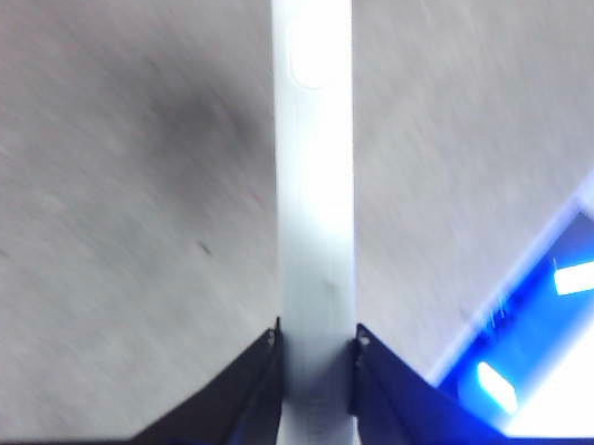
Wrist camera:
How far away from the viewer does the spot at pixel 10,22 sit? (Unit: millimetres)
333
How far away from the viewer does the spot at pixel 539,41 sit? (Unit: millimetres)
303
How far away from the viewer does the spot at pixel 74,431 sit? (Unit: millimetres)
297
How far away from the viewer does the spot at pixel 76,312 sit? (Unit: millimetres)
306
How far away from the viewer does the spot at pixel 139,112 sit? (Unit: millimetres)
317
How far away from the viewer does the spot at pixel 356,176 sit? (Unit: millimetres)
302
